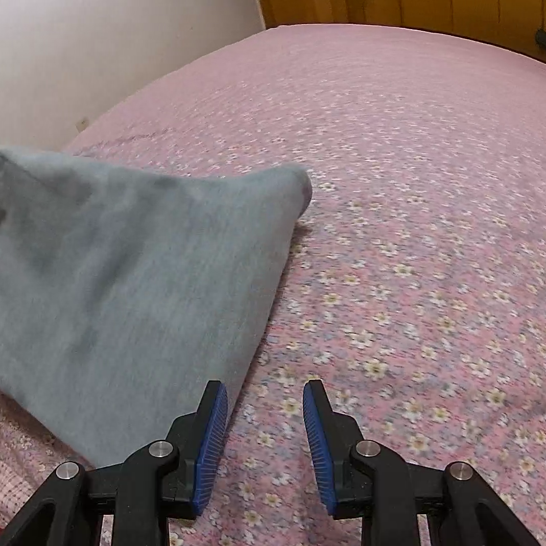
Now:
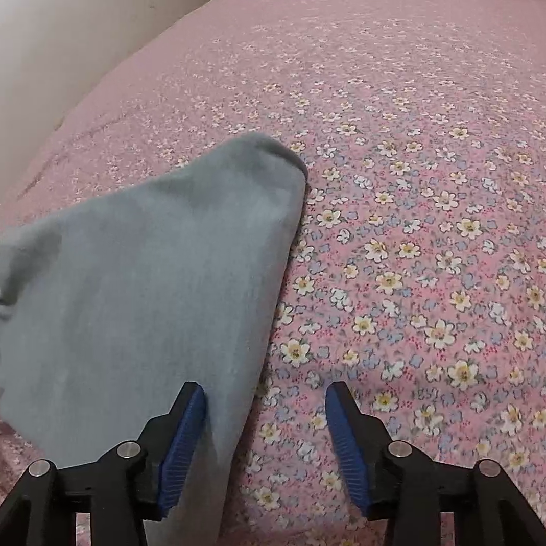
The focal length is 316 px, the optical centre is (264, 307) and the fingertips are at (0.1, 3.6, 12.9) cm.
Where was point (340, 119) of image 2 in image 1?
[326, 177]
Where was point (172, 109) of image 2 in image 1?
[196, 140]
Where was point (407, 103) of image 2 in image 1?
[382, 172]
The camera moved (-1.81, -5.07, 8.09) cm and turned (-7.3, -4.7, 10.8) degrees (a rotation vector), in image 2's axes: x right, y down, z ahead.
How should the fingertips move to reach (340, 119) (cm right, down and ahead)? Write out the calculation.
Match in image 1: (326, 177)
Lens distortion: too large to triangulate
Depth ~ 14.9 cm
Right of the camera ~ 4.2 cm
Down from the camera ~ -10.5 cm
From the fingertips = (right, down, depth) - fingertips = (4.2, -10.5, 14.9) - (0.1, 3.6, 12.9) = (4.1, -14.1, 2.0) cm
Is that point where the fingertips would close? no
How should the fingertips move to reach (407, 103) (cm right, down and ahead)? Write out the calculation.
Match in image 1: (382, 172)
Lens distortion: too large to triangulate
Depth ~ 13.7 cm
Right of the camera ~ 8.1 cm
Down from the camera ~ -11.5 cm
From the fingertips = (right, down, depth) - fingertips = (8.1, -11.5, 13.7) - (0.1, 3.6, 12.9) = (8.0, -15.1, 0.8) cm
Is that point where the fingertips would close? no
